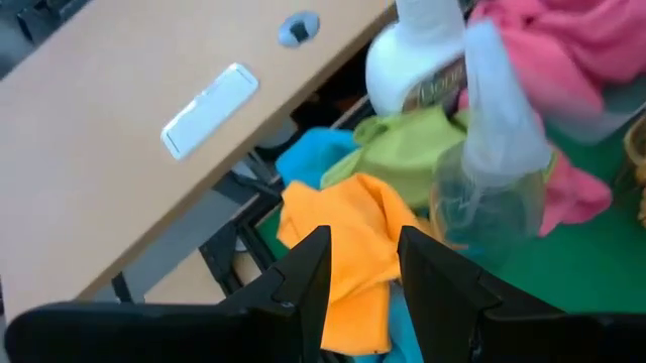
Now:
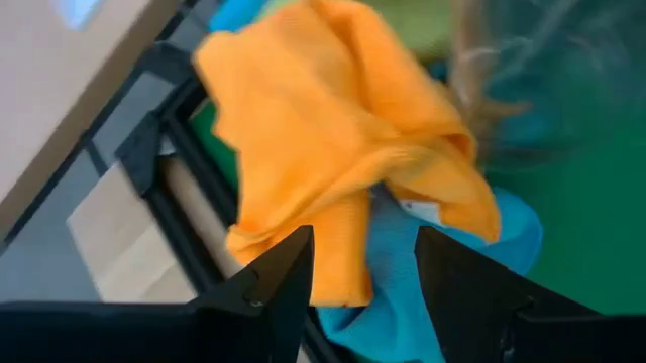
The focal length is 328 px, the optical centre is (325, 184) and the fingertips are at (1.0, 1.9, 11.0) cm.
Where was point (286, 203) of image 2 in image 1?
[341, 287]
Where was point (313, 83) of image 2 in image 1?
[363, 225]
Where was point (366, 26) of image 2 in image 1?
[387, 194]
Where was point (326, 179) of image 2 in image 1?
[368, 275]
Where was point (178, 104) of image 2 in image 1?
[251, 217]
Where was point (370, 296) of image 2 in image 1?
[390, 347]
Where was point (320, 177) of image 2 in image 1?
[364, 273]
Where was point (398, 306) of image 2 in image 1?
[406, 353]
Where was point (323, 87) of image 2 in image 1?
[368, 227]
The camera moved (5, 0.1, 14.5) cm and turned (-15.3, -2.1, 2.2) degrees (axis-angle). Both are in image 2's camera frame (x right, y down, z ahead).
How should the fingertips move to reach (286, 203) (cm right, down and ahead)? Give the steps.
In image 1: (341, 287)
Lens distortion: small
With the camera's turn undone = (341, 287) rotated by (15.3, 2.1, -2.2) degrees = (354, 195)
Shift in x = 354 - 286 = 68 px
Pixels from centre = 354 - 325 = 29 px
Depth = (focal length * move right - pixels from centre * move ahead) / shift = (328 * 5 - 29 * 14.5) / 68 = (1640 - 420.5) / 68 = 1219.5 / 68 = 17.9 cm
Right of the camera = (x - centre x) * depth / focal length = (286 - 325) * 17.9 / 328 = -2.1 cm
Down from the camera = (y - centre y) * depth / focal length = (203 - 184) * 17.9 / 328 = 1.0 cm
Offset = (right, down, depth) - fingertips = (-2.1, 1.0, 17.9) - (1.0, 1.9, 11.0) = (-3.1, -0.9, 6.9) cm
If I closed now, would that point be between the fingertips? no
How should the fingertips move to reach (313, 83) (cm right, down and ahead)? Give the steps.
In image 1: (363, 225)
Lens distortion: small
With the camera's turn undone = (363, 225) rotated by (15.3, 2.1, -2.2) degrees = (375, 135)
Shift in x = 375 - 313 = 62 px
Pixels from centre = 375 - 325 = 50 px
Depth = (focal length * move right - pixels from centre * move ahead) / shift = (328 * 5 - 50 * 14.5) / 62 = (1640 - 725) / 62 = 915 / 62 = 14.8 cm
Right of the camera = (x - centre x) * depth / focal length = (313 - 325) * 14.8 / 328 = -0.5 cm
Down from the camera = (y - centre y) * depth / focal length = (83 - 184) * 14.8 / 328 = -4.6 cm
Offset = (right, down, depth) - fingertips = (-0.5, -4.6, 14.8) - (1.0, 1.9, 11.0) = (-1.5, -6.5, 3.8) cm
If I closed now, would that point be between the fingertips? no
